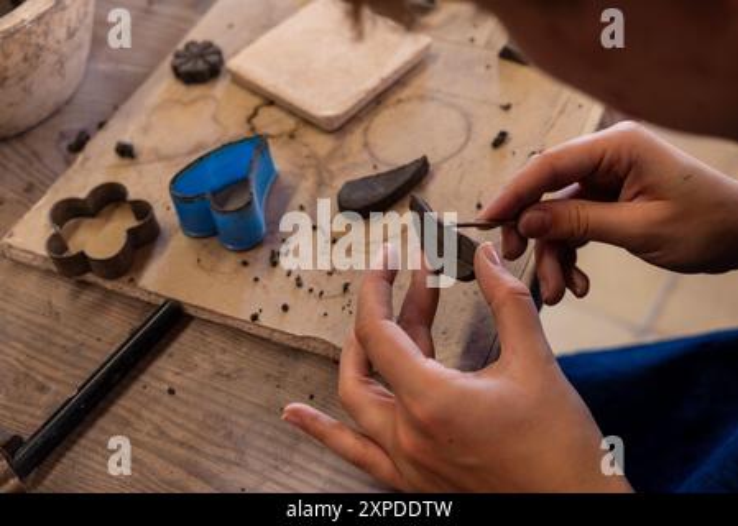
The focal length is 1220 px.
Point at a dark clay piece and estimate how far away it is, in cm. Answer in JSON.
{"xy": [382, 188], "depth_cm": 60.3}
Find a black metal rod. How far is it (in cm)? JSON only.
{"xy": [96, 388], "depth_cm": 54.5}
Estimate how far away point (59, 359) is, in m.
0.564
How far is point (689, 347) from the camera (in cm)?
58.9
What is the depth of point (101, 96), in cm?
69.2
